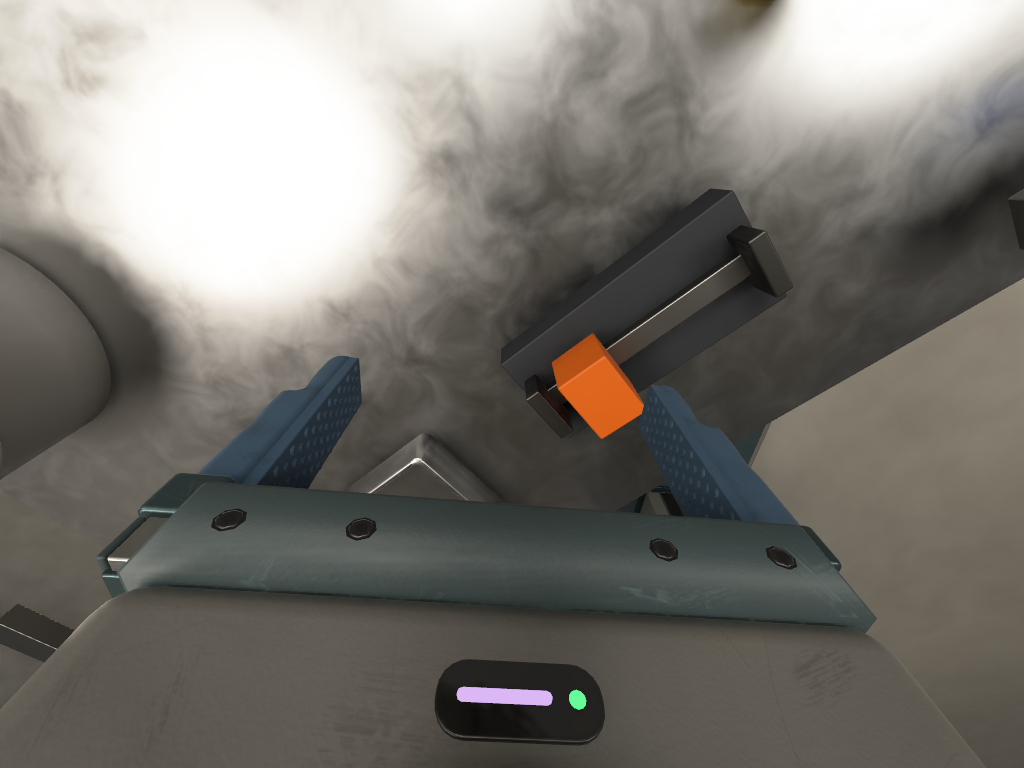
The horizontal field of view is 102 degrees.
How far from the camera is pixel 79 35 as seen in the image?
354mm

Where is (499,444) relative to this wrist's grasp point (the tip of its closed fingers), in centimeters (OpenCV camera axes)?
(-1.4, 7.6, 38.9)

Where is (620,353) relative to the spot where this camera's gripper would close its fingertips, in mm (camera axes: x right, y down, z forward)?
(110, -34, 246)

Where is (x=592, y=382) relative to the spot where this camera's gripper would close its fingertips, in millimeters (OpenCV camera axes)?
(72, -5, 196)

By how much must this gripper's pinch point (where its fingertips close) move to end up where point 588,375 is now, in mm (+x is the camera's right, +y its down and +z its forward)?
(68, -11, 193)

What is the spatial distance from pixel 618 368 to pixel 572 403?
0.195 ft

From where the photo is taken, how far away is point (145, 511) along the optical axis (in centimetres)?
7.9

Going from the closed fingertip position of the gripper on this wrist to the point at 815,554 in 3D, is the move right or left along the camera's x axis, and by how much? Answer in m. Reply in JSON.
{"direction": "right", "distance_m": 0.056}

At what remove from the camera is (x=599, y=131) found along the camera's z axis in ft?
1.283

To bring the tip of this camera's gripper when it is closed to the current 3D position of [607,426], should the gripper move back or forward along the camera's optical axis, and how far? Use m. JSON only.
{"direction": "forward", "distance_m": 0.217}

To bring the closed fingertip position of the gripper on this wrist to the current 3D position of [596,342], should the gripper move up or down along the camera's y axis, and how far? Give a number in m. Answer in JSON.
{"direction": "up", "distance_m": 0.041}

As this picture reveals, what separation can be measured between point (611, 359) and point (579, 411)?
0.189ft

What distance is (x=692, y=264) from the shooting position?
38.5 centimetres

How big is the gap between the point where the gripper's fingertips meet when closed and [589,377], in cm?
20.6

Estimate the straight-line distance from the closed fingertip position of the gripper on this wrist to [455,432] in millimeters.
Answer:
390

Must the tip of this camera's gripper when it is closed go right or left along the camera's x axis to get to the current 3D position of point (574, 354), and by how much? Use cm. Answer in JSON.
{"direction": "right", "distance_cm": 6.1}

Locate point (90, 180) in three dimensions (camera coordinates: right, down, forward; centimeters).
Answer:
(-40.8, -19.7, 40.4)

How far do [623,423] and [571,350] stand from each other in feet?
0.276

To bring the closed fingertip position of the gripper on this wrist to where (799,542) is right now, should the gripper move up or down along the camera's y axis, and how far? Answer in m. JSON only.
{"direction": "down", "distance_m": 0.025}

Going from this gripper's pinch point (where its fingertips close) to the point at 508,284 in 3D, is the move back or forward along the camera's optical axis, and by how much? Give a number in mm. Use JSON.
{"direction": "forward", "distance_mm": 292}
